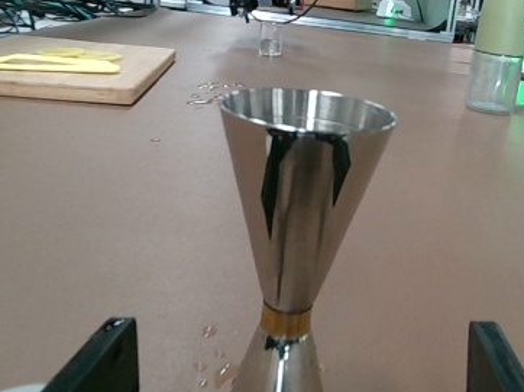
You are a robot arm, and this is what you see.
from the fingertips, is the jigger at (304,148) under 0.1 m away yes
